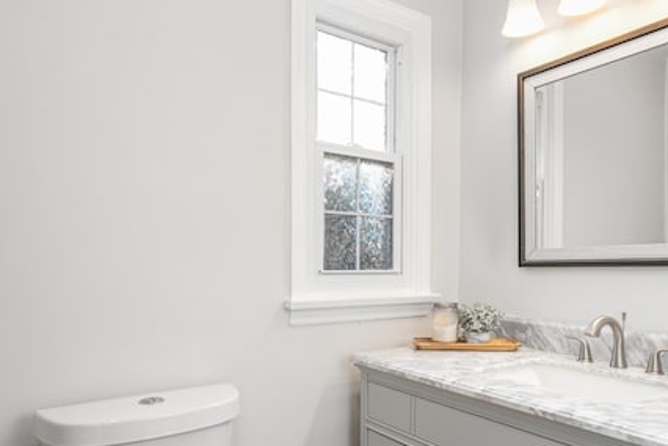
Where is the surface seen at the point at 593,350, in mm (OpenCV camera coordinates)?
(838, 412, 1542)

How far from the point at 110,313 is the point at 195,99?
66 cm

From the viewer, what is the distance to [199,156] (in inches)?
63.0

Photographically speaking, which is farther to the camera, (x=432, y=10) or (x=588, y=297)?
(x=432, y=10)

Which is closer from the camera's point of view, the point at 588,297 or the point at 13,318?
the point at 13,318

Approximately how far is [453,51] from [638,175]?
3.21 feet

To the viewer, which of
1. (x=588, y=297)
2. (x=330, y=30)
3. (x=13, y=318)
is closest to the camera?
(x=13, y=318)

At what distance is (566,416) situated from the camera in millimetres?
987

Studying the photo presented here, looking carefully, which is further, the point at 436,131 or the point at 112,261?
the point at 436,131

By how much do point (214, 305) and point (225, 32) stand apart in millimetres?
833

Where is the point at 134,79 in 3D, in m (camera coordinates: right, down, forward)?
(-0.54, -0.39, 1.53)

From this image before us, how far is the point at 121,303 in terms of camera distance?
1.47 metres

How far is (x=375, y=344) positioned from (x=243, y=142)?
2.80 feet

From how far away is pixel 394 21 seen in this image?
79.5 inches

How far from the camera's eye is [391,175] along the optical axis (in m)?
2.02

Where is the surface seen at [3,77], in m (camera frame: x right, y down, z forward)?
(-0.78, -0.34, 1.37)

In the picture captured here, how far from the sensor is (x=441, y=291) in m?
2.07

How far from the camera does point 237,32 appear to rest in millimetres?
1693

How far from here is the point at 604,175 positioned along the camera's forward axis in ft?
5.27

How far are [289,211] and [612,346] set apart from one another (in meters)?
1.12

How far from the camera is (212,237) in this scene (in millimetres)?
1600

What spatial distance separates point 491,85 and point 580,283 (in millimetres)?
868

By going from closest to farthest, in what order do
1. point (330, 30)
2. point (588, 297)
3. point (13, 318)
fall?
point (13, 318) < point (588, 297) < point (330, 30)
